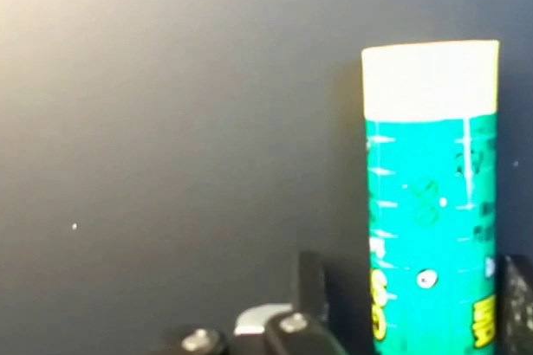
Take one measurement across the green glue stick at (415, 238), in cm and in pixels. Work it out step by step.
Real size ~ 2.9 cm
Edges: (369, 238), (494, 238)
Size in pixels = 494 - 369 = 125 px
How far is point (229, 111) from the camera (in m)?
0.17
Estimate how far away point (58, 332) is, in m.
0.18
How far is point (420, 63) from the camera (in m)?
0.13
